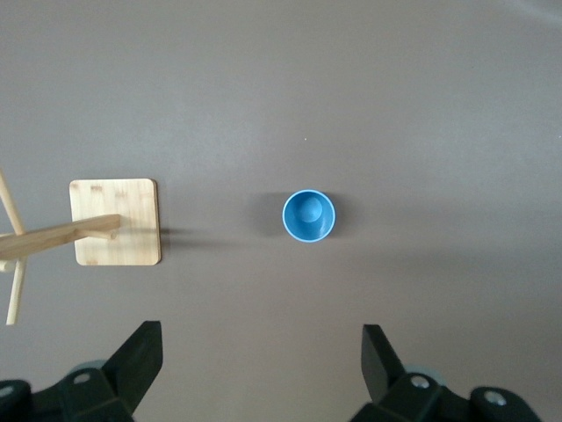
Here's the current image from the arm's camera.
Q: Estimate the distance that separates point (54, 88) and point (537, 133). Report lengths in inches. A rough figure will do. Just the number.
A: 34
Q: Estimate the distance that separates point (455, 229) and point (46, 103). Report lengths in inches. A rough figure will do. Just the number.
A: 30
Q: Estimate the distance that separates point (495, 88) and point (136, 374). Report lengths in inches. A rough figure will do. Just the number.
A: 26
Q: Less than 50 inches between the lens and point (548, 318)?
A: Yes.
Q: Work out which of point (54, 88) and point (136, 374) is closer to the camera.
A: point (136, 374)
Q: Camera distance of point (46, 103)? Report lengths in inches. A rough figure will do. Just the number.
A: 24
